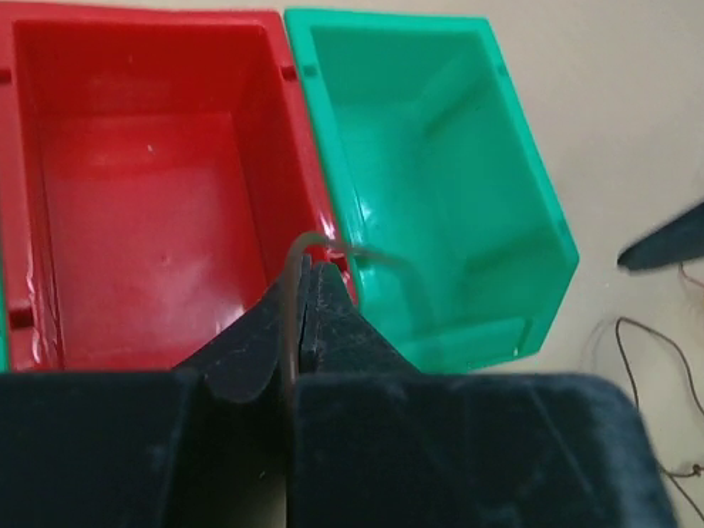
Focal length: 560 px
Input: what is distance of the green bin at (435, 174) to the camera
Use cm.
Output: Around 34.4 centimeters
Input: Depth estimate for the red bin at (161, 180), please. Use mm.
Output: Around 285 millimeters
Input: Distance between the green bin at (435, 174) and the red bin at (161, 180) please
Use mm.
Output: Around 162 millimeters
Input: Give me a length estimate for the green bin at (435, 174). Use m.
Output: Around 0.183 meters
